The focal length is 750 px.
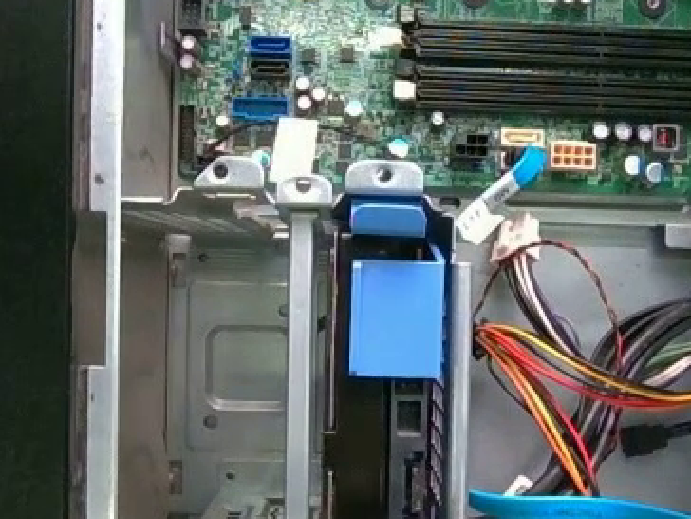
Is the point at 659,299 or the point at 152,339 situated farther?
the point at 659,299

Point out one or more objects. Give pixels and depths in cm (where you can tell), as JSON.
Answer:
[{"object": "disk", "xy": [397, 318], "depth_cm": 16.6}, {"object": "blue ribbon cable", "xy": [608, 510]}]

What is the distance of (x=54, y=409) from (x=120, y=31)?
78 mm

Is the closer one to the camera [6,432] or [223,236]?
[6,432]

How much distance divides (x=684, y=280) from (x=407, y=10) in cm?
16.4

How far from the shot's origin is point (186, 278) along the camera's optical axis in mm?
320

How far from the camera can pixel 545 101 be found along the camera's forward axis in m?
0.299

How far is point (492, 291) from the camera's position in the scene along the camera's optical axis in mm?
313

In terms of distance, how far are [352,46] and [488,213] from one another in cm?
9.5

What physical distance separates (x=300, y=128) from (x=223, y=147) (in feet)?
0.204

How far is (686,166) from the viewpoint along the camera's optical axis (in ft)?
1.008

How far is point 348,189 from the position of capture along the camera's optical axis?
0.165 m

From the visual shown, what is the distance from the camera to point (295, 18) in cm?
30.6

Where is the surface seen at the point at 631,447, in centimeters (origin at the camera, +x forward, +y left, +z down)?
(31.8, -12.5, 8.2)

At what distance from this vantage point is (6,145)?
5.94 inches

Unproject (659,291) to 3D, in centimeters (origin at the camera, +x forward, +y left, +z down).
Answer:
(31.7, -13.6, 1.4)

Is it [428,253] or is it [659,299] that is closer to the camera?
[428,253]

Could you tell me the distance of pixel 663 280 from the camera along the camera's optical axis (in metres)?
0.317
